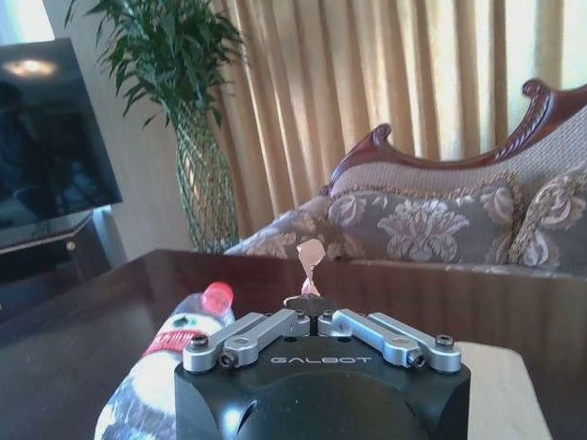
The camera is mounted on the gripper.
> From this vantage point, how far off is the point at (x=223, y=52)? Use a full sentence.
The estimated depth of the point at (x=223, y=52) from the camera is 2.050 metres.
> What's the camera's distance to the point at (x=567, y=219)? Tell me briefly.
The point at (x=567, y=219) is at a depth of 1.071 metres.
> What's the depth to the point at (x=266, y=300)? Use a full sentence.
Measured from the camera, the point at (x=266, y=300) is 0.458 metres away.
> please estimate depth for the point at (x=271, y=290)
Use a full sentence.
Relative to the camera, the point at (x=271, y=290) sits at a depth of 0.478 metres.
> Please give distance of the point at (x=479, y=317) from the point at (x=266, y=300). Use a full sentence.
Measured in 3D, the distance from the point at (x=479, y=317) to the point at (x=266, y=300) is 0.239 metres.
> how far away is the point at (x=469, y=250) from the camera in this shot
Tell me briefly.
The scene depth at the point at (x=469, y=250) is 1.258 metres.
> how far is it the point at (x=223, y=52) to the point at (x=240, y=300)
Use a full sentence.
The vector from the point at (x=223, y=52) to the point at (x=240, y=300) has a length of 1.922 metres.
